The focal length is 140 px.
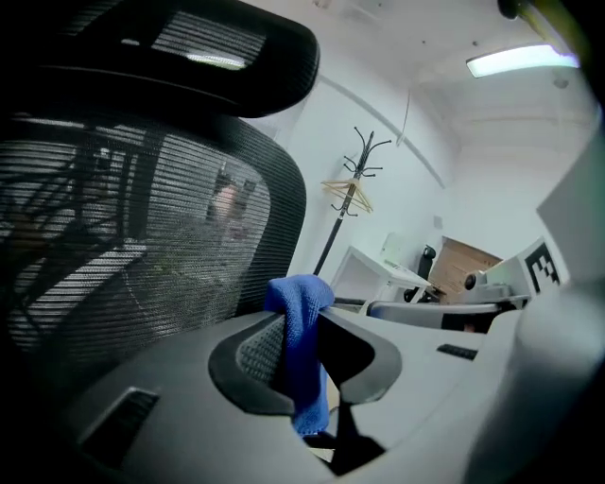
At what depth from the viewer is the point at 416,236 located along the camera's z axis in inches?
67.88

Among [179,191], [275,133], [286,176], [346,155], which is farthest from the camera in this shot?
[346,155]

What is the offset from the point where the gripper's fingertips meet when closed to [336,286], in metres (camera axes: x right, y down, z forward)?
(0.398, 0.491, 1.452)

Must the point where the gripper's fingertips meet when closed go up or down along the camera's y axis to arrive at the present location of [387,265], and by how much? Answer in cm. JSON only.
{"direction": "down", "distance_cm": 17.6}

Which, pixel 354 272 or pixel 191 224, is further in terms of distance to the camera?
pixel 354 272

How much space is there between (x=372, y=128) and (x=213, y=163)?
5.436 feet

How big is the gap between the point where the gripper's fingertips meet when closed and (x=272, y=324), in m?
0.041

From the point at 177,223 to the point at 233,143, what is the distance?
0.090 m

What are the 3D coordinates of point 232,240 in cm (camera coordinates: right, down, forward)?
(-7.4, 0.1, 14.6)

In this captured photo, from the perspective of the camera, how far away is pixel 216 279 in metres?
0.141

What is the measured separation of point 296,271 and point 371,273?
0.921 meters

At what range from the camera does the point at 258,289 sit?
0.178 m

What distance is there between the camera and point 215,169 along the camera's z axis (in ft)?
0.365

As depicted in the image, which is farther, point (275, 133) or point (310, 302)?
point (275, 133)

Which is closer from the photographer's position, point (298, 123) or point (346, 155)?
point (298, 123)

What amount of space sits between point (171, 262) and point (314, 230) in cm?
122.4

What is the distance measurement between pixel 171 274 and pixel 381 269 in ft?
3.978

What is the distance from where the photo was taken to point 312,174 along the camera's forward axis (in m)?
1.147

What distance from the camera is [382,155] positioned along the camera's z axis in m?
1.232

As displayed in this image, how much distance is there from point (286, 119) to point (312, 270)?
1396 mm

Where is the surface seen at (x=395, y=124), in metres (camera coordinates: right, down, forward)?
(1.013, -1.228, 1.109)

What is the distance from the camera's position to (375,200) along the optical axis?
1.373 meters

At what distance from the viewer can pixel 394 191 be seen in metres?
1.399

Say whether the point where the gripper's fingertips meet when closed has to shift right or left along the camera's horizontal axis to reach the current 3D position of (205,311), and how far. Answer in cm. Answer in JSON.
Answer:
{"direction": "left", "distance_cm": 11.8}

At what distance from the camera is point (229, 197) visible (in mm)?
131

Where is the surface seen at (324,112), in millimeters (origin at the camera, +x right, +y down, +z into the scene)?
(211, -1109, 992)

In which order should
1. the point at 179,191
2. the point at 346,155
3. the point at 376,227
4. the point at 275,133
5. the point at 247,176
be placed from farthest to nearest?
the point at 376,227, the point at 346,155, the point at 275,133, the point at 247,176, the point at 179,191
